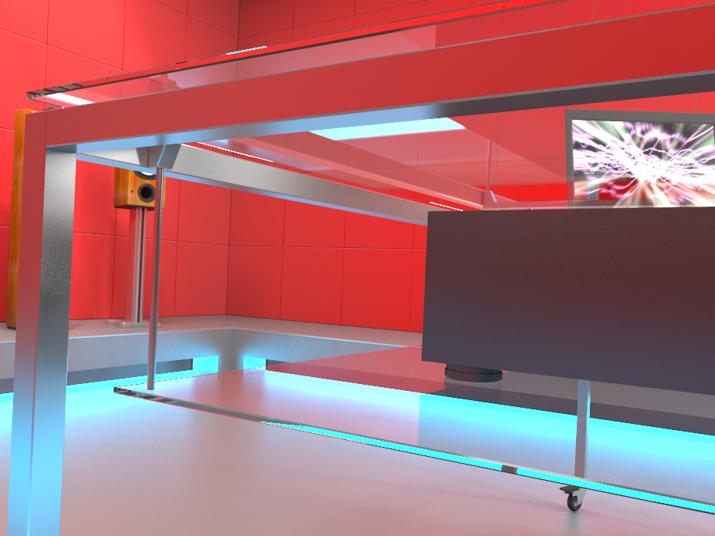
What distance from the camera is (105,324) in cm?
367

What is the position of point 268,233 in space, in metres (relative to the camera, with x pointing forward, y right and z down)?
(4.73, -0.62, -0.24)

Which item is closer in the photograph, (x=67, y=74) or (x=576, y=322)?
(x=576, y=322)

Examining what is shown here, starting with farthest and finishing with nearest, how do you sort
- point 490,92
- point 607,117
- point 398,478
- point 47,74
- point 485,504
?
point 47,74 → point 398,478 → point 485,504 → point 607,117 → point 490,92

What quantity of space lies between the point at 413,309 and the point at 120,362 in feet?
5.71

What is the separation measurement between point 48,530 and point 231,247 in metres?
4.52

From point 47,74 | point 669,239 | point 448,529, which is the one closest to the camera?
point 669,239

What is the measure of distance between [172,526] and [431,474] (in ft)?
2.65

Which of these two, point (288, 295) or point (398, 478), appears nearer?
point (398, 478)

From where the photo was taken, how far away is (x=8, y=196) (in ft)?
11.5

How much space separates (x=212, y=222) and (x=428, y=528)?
3542 mm

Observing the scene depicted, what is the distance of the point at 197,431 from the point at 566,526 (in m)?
1.30

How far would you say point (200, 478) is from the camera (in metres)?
1.86

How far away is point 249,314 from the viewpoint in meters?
4.80

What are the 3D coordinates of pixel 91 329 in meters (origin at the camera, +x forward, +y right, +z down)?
(3.33, -1.32, 0.31)

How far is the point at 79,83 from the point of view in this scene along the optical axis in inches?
17.0

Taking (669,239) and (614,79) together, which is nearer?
(614,79)

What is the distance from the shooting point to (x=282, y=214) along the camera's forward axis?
4672 millimetres

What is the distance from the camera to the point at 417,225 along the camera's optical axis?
13.5 ft

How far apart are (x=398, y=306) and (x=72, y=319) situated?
1.90m

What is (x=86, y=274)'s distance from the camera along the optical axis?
392cm

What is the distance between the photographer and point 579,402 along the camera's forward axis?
1.80ft

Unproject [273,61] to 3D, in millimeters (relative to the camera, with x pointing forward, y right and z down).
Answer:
(361, -45, -109)
